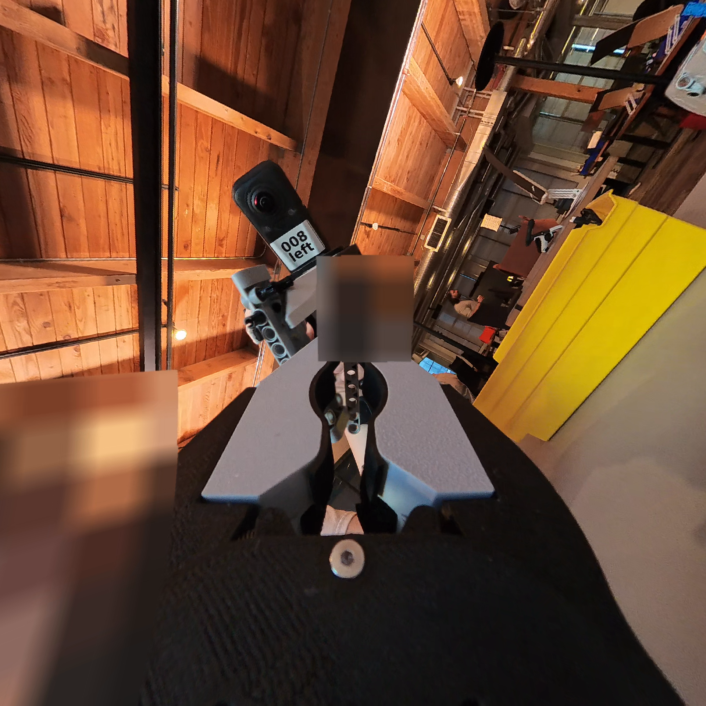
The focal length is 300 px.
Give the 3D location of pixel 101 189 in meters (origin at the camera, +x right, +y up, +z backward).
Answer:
(-1.731, 1.123, -2.039)

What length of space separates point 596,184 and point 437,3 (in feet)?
15.65

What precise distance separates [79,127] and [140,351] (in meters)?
1.53

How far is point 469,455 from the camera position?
0.07 m

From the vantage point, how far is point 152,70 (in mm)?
1654

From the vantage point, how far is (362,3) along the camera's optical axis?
2.31 meters

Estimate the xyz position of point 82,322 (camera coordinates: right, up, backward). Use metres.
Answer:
(-2.130, 0.239, -2.330)

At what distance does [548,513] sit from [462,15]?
6740 millimetres

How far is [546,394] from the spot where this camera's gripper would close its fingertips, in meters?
0.33

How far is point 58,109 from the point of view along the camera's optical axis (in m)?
1.71

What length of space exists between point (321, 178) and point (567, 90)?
496.7 centimetres

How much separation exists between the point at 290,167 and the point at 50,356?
2.66 meters

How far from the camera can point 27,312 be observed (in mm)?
2030

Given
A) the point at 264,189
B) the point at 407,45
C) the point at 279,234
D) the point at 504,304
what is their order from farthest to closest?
the point at 504,304 > the point at 407,45 > the point at 279,234 > the point at 264,189

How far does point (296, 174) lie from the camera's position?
3024 millimetres

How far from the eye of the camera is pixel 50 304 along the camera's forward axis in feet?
6.93

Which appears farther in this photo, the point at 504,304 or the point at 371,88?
the point at 504,304

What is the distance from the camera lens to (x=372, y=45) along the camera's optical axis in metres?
2.36

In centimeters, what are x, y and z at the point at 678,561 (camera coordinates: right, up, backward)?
(16.2, -10.4, -14.8)

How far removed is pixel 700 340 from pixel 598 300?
0.10m

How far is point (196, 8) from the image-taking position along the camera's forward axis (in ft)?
6.49

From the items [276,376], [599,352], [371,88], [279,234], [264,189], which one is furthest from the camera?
[371,88]

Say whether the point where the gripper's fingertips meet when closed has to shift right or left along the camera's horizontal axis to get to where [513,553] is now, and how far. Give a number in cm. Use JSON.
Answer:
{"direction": "right", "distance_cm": 3.1}

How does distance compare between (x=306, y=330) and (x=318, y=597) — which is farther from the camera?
(x=306, y=330)

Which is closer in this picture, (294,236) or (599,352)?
(294,236)

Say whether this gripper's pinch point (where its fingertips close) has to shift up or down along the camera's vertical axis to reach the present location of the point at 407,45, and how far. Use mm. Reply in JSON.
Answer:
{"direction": "up", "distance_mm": 2325}

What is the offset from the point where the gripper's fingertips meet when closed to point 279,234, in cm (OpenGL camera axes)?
(-6.0, 8.7, -9.7)
